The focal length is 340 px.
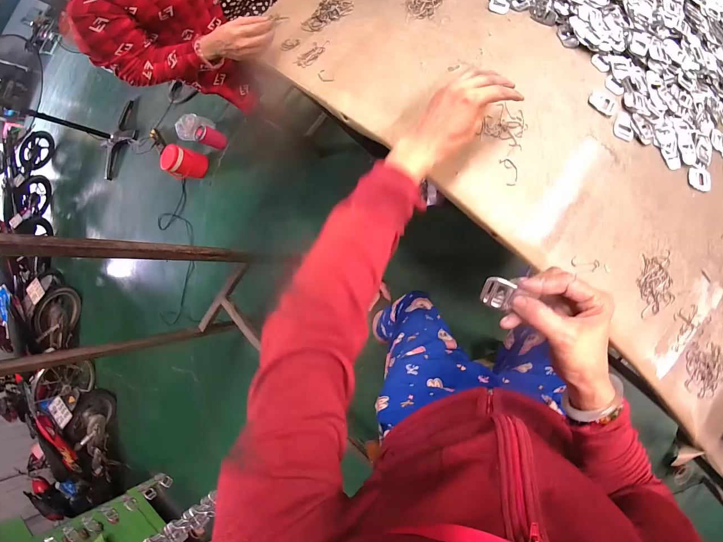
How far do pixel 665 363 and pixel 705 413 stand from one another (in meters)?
0.123

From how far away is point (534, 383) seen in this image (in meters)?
0.487

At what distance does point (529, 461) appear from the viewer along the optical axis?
0.240 meters

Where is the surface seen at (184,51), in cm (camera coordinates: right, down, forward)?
(-34.0, -39.7, 47.3)

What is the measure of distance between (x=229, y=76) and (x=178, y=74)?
0.585 feet

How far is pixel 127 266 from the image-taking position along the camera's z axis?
6.408 feet

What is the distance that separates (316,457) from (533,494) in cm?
18.2

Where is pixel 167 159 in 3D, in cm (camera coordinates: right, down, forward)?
(-93.4, -52.2, 138.3)

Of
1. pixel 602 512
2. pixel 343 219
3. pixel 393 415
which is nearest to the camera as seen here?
pixel 602 512

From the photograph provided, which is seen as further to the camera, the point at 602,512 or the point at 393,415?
the point at 393,415

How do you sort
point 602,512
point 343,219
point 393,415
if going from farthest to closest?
point 393,415
point 343,219
point 602,512

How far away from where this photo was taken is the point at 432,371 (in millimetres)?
549

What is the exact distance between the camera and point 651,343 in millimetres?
314

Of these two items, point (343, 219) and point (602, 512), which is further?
point (343, 219)

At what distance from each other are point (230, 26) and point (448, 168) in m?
0.442

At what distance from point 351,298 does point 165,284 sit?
175.3 cm

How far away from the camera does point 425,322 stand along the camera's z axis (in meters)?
0.704

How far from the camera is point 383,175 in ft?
1.085

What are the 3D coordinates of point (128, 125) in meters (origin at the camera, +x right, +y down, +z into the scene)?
(-1.773, -1.065, 1.954)

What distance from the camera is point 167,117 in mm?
1742

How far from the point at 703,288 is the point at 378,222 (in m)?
0.439

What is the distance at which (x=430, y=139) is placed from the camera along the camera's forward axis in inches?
13.15
